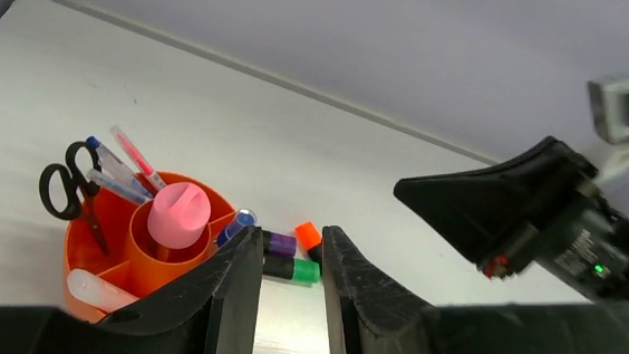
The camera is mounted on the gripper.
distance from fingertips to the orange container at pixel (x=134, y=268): 22.4 centimetres.
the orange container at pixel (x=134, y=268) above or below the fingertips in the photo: Below.
